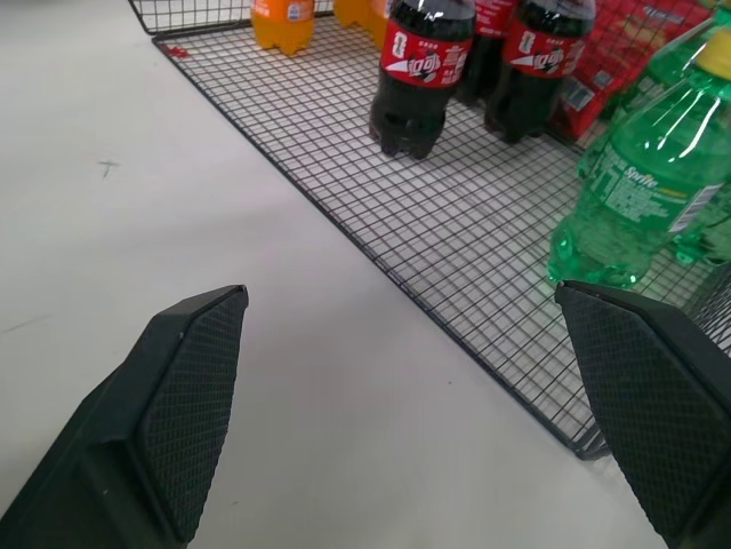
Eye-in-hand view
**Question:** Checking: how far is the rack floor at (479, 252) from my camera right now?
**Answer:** approx. 0.310 meters

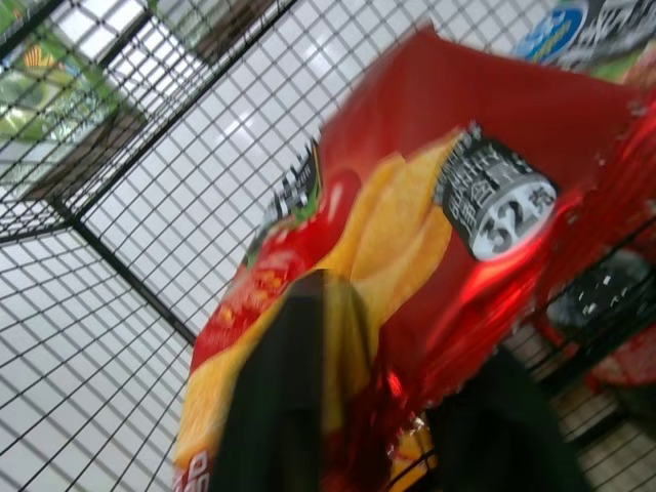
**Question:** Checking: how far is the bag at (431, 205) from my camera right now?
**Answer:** approx. 0.076 meters

